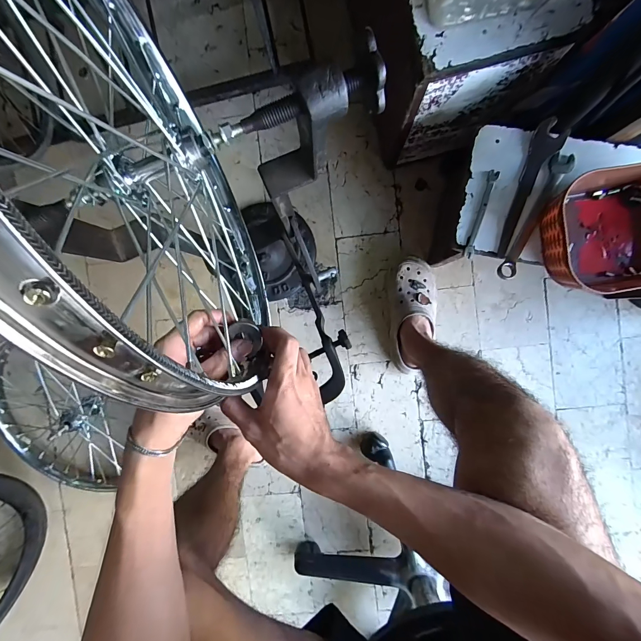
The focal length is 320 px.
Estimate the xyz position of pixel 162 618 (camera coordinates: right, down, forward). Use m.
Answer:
(-0.126, 0.237, 0.254)

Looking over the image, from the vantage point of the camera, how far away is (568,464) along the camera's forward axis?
25.4cm

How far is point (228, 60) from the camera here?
2.397ft

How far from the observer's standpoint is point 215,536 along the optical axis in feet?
1.358

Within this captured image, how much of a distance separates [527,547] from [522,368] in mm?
612

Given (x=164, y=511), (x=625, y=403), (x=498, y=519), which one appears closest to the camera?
(x=498, y=519)

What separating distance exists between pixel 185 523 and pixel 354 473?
0.281m

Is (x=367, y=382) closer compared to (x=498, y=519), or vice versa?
(x=498, y=519)

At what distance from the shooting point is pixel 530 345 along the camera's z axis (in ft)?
2.388

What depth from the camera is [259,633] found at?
34.0 cm

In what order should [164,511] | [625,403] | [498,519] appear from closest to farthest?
[498,519] < [164,511] < [625,403]

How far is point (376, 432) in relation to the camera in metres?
0.744

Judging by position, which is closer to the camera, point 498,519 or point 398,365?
point 498,519

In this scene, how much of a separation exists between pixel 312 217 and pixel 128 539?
0.651 meters

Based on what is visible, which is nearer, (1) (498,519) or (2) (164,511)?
(1) (498,519)

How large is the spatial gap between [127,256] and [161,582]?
0.352 meters

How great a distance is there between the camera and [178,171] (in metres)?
0.268

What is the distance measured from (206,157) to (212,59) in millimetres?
662

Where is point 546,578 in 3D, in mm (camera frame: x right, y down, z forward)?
(145, 165, 204)

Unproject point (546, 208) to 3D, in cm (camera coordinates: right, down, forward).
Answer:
(34.0, -16.9, 48.0)

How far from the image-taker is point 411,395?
74.8 centimetres

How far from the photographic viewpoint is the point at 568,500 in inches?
9.85

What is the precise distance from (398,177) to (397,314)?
31.4 centimetres
